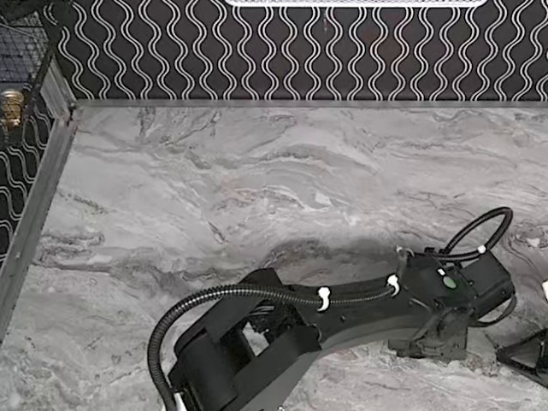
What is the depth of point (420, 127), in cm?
119.6
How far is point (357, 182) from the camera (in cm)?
111.2
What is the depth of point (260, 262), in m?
1.010
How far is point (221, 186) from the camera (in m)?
1.101
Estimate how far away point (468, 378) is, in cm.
89.3
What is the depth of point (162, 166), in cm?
113.2
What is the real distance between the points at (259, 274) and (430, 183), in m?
0.600
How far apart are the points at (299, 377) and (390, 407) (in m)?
0.391
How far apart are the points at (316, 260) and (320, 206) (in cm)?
10.2
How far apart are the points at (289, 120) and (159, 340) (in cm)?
73.4
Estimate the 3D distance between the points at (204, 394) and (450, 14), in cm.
80.6
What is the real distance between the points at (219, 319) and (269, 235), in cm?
48.8
